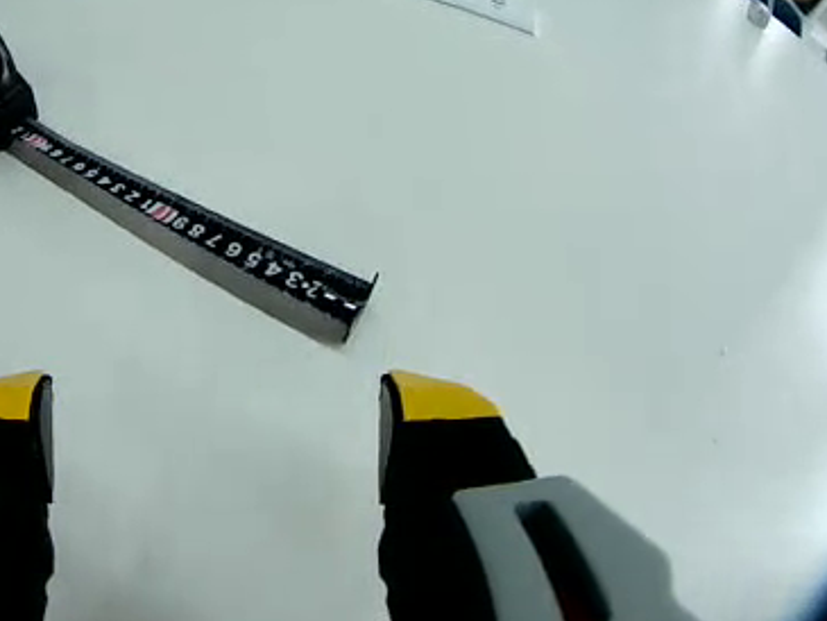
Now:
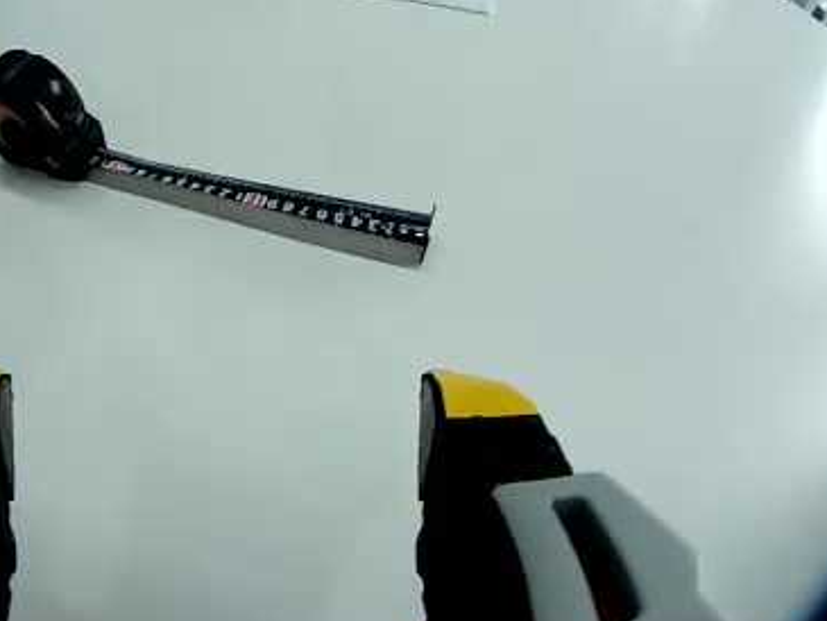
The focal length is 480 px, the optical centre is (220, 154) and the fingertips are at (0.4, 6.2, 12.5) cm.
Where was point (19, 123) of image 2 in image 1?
out of view
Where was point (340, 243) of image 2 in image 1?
[248, 292]
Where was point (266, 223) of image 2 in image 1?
[167, 245]
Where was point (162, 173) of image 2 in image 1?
[77, 158]
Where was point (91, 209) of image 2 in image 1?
[5, 184]
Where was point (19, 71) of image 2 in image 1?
out of view
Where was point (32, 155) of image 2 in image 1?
out of view
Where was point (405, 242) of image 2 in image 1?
[326, 313]
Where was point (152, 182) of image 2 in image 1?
[64, 167]
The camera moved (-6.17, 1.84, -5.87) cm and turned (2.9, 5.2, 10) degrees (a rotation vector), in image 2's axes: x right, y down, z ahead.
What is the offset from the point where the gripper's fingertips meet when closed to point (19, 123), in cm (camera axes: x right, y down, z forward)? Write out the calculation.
Match in image 1: out of view, so can't triangulate
Estimated depth ≈ 29.7 cm
Right of the camera ≈ -13.3 cm
Down from the camera ≈ -2.0 cm
Offset = (right, down, depth) - fingertips = (-13.3, -2.0, 29.7) - (0.4, 6.2, 12.5) = (-13.7, -8.2, 17.2) cm
Between the fingers? no
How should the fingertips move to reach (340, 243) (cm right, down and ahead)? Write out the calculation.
Match in image 1: (248, 292)
Lens distortion: small
Corrected for the turn = (248, 292) rotated by (-2.9, -5.2, -10) degrees = (231, 315)
Disparity in x = 231 - 340 = -109 px
Pixels from centre = 231 - 220 = 11 px
Depth = (focal length × move right - pixels from centre × move ahead) / disparity = (480 × (-6.17) - 11 × (-5.87)) / (-109) = (-2961.6 - (-64.57)) / (-109) = -2897.03 / (-109) = 26.6 cm
Right of the camera ≈ 6.9 cm
Down from the camera ≈ 5.1 cm
Offset = (right, down, depth) - fingertips = (6.9, 5.1, 26.6) - (0.4, 6.2, 12.5) = (6.5, -1.1, 14.1) cm
Between the fingers? no
